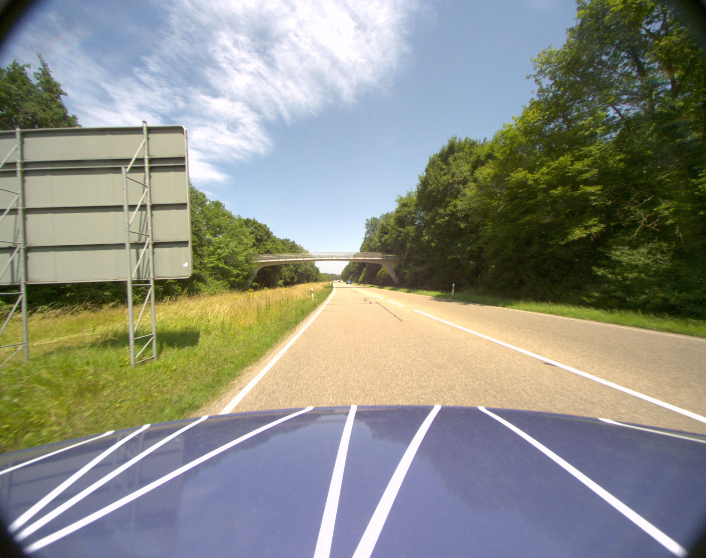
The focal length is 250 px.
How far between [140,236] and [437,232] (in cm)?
2288

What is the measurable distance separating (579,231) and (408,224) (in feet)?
91.2

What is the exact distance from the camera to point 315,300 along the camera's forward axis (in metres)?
17.6

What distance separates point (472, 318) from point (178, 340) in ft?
33.0

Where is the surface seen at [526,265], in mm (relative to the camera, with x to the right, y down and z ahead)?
(11361, -1050, 16366)

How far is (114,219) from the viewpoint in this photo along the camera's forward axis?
16.6ft

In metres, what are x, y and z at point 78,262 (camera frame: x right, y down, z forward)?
(-5.62, -0.39, 5.06)

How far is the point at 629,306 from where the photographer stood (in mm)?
9628

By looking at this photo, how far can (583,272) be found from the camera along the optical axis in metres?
15.9

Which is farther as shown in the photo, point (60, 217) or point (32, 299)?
point (32, 299)

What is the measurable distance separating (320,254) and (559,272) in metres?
38.0

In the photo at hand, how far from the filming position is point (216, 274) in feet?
112

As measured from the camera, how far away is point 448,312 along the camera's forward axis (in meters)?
11.8

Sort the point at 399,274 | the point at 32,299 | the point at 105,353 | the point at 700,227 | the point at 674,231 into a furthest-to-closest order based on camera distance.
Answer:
the point at 399,274
the point at 32,299
the point at 674,231
the point at 700,227
the point at 105,353

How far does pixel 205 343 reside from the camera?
6390 millimetres

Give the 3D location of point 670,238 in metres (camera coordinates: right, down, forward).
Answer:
(13.10, -1.78, 10.26)

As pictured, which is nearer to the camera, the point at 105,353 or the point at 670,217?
the point at 105,353

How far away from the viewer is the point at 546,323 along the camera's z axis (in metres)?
8.64

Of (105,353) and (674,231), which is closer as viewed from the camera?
(105,353)

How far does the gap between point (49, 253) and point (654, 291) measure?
17.1 metres

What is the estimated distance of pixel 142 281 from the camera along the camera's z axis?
5057 millimetres

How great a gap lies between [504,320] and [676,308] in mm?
5347

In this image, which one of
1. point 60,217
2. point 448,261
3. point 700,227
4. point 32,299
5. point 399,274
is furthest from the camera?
point 399,274
